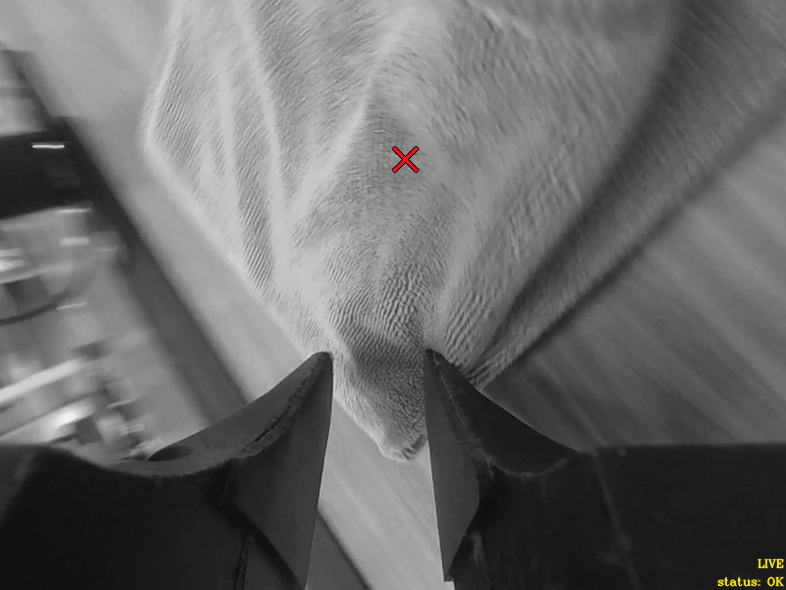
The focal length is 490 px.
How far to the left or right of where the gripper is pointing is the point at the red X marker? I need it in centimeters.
right by 0.8 cm

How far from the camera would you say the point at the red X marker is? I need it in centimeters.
12.3 cm

